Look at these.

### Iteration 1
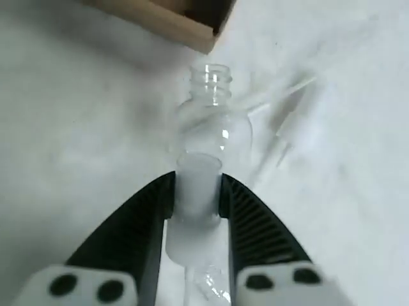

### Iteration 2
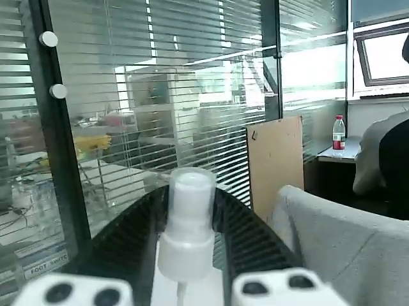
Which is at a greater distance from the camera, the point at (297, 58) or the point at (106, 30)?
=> point at (297, 58)
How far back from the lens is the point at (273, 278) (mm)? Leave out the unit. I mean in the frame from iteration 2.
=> 78
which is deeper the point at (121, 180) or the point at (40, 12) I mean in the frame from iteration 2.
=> point at (121, 180)
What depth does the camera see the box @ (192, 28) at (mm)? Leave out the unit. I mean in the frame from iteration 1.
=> 132
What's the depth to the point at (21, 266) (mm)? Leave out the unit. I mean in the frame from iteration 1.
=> 202
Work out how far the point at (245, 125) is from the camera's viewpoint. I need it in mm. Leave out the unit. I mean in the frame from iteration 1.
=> 186
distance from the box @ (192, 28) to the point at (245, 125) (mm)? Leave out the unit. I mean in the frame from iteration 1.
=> 73
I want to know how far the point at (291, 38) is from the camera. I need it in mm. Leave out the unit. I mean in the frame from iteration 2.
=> 1280
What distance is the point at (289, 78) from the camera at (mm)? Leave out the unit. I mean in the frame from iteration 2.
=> 1309
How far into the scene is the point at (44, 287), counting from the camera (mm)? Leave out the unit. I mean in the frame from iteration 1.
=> 72
